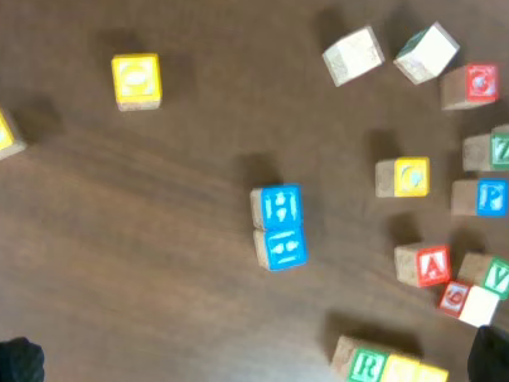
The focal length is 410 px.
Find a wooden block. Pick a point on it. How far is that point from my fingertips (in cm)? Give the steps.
Where the fingertips would meet: pixel (240, 358), depth ≈ 9.5 cm
Wooden block: pixel (353, 56), depth ≈ 31.8 cm
Forward = object depth − fingertip depth = 31.8 − 9.5 = 22.3 cm
Right of the fingertips ≈ 8.6 cm
Down from the fingertips ≈ -15.7 cm
Distance = √(forward² + right² + down²) = √(22.3² + 8.6² + (-15.7)²) = 28.6 cm
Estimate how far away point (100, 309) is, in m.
0.313
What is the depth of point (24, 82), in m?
0.295
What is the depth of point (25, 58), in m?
0.294
